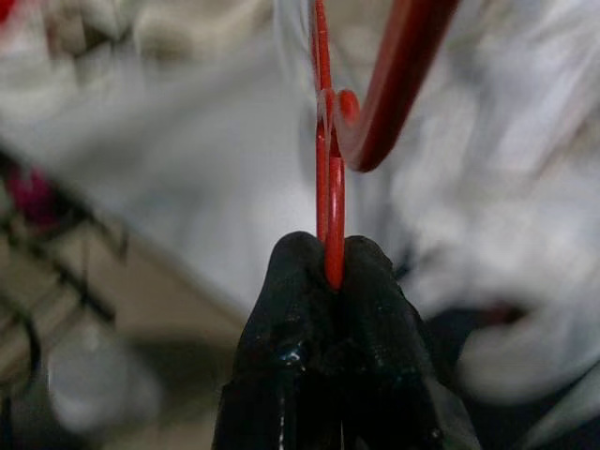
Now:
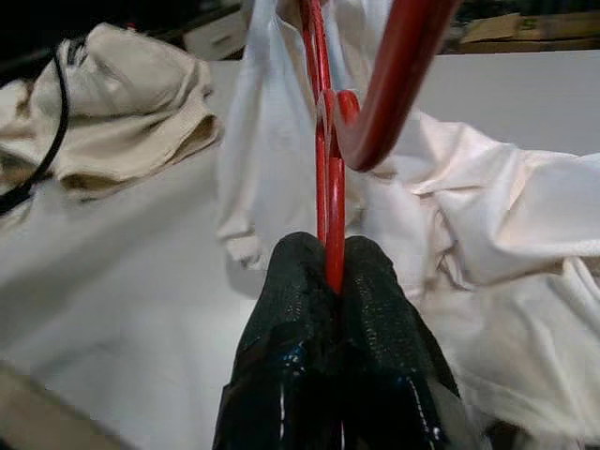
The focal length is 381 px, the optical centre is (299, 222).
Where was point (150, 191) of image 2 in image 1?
[227, 55]
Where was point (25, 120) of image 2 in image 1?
out of view
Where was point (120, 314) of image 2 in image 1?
[197, 172]
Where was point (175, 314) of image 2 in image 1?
[251, 176]
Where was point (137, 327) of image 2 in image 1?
[213, 185]
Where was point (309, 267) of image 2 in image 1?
on the gripper
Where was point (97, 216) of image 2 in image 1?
[174, 77]
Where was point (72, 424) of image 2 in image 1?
[156, 262]
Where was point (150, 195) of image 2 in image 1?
[227, 59]
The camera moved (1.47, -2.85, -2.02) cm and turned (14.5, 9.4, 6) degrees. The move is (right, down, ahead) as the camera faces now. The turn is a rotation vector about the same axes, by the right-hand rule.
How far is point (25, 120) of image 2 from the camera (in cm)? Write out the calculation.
In image 1: out of view, so can't triangulate
Depth by eye: about 58.9 cm
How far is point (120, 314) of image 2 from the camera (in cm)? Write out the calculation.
In image 1: (197, 172)
Lens distortion: small
Without the rotation = (197, 172) rotated by (-14.5, -9.4, -6) degrees = (126, 284)
Shift in y = 284 - 314 = -30 px
Pixels from centre = 284 - 222 = 62 px
Depth = (focal length * move down - pixels from centre * move ahead) / shift = (381 * (-2.85) - 62 * (-2.02)) / (-30) = (-1085.85 - (-125.24)) / (-30) = -960.61 / (-30) = 32.0 cm
